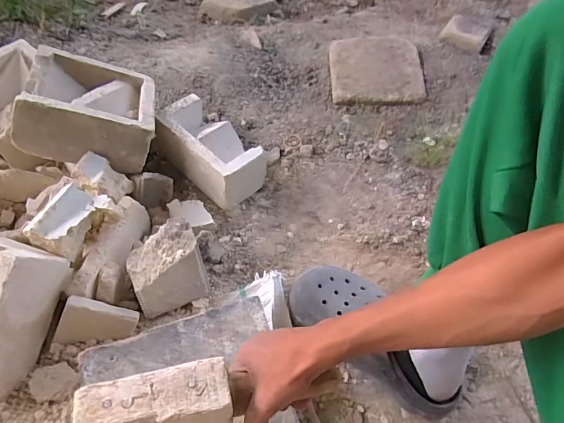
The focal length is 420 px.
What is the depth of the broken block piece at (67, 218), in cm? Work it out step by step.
Edges: (85, 191), (44, 250)
Physical size: about 10.5 cm
Size in the image = sqrt((85 - 44)^2 + (250 - 191)^2) = 72 px
Distance from the camera = focal length * physical size / size in the image = 420 * 10.5 / 72 = 61.2 cm
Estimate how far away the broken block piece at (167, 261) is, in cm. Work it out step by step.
Edges: (169, 218), (200, 298)
Physical size: about 13.2 cm
Size in the image = sqrt((200 - 169)^2 + (298 - 218)^2) = 86 px
Distance from the camera = focal length * physical size / size in the image = 420 * 13.2 / 86 = 64.5 cm
